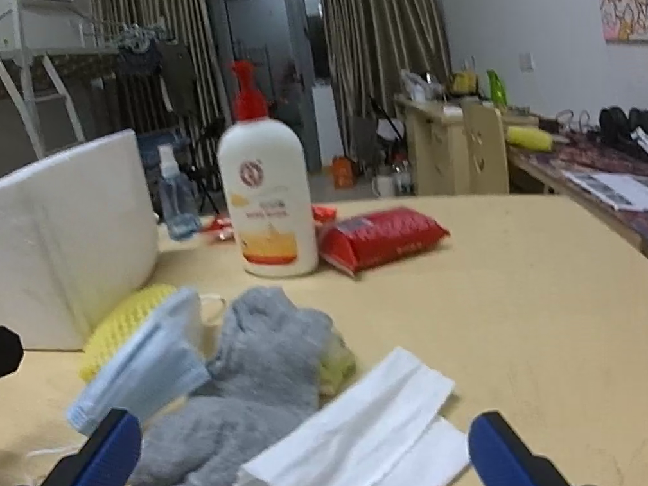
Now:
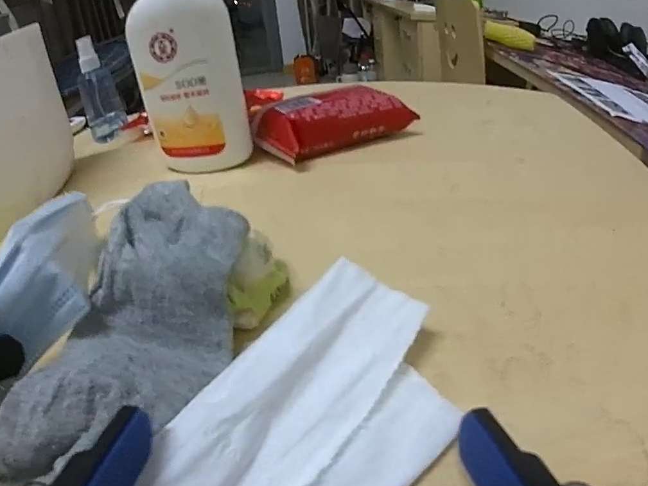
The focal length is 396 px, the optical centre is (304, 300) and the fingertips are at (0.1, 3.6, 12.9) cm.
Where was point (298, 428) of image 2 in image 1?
[370, 446]
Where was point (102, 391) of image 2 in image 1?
[230, 427]
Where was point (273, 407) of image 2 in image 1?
[355, 431]
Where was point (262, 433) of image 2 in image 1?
[348, 446]
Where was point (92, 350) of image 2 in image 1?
[215, 402]
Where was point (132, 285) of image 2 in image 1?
[245, 359]
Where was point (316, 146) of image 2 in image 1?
[369, 260]
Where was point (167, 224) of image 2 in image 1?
[271, 318]
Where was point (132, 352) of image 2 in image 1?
[246, 404]
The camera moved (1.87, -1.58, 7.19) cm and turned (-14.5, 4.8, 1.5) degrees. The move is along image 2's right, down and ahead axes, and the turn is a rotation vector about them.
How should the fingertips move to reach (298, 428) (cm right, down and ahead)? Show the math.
In image 1: (370, 446)
Lens distortion: too large to triangulate
Depth ~ 12.1 cm
Right of the camera ~ -0.2 cm
Down from the camera ~ 4.1 cm
From the fingertips = (right, down, depth) - fingertips = (-0.2, 4.1, 12.1) - (0.1, 3.6, 12.9) = (-0.3, 0.5, -0.8) cm
Would the fingertips close on that exact spot? yes
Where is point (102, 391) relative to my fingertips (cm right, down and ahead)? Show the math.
In image 1: (230, 427)
Lens distortion: too large to triangulate
Depth ~ 12.3 cm
Right of the camera ~ -7.1 cm
Down from the camera ~ 3.2 cm
From the fingertips = (right, down, depth) - fingertips = (-7.1, 3.2, 12.3) - (0.1, 3.6, 12.9) = (-7.2, -0.4, -0.6) cm
Would the fingertips close on that exact spot? no
